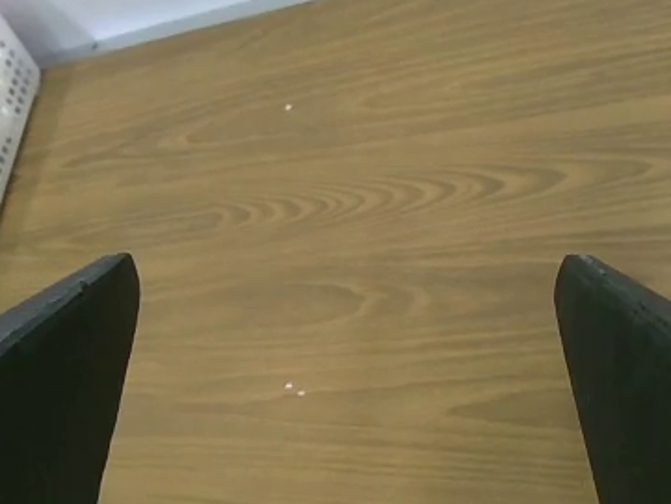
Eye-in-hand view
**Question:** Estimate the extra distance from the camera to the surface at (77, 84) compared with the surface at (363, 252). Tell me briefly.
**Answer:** It's 0.215 m deeper.

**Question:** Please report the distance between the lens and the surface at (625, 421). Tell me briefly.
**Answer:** It's about 0.110 m away.

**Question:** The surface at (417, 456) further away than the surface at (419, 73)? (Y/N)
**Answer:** N

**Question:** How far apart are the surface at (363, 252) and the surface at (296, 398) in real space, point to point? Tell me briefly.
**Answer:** Somewhere around 0.098 m.

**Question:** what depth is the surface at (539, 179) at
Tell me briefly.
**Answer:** Depth: 0.405 m.

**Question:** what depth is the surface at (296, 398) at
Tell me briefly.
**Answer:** Somewhere near 0.420 m.

